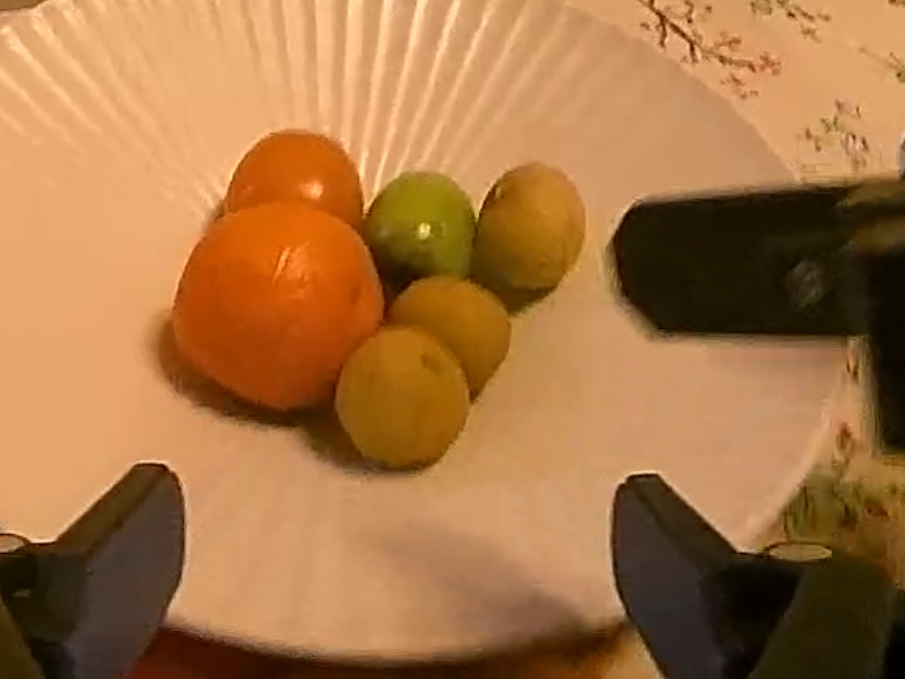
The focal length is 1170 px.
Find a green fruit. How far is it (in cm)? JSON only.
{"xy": [401, 389], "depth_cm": 21.8}
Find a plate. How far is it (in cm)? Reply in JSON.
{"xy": [38, 199], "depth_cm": 25.6}
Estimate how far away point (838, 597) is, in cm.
9.1
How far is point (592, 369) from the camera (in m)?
0.248
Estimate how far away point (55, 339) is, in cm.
23.1
